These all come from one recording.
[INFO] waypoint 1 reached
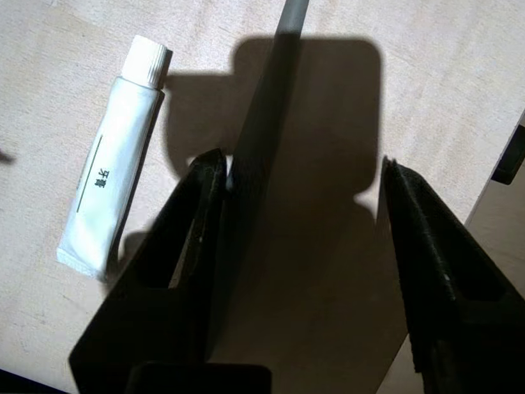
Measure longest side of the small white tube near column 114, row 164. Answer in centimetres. 7.3 centimetres
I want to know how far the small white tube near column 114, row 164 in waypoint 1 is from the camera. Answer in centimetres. 11.6 centimetres
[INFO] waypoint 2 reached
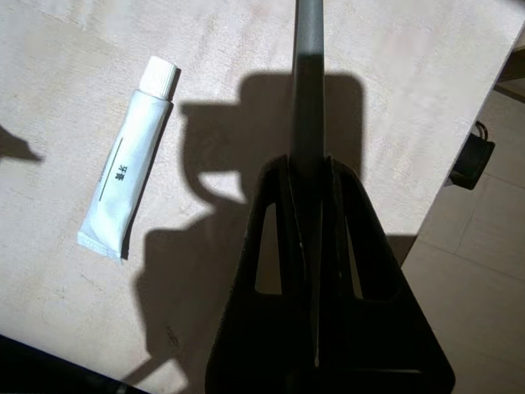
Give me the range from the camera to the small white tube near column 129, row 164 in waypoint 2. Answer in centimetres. 13.9 centimetres
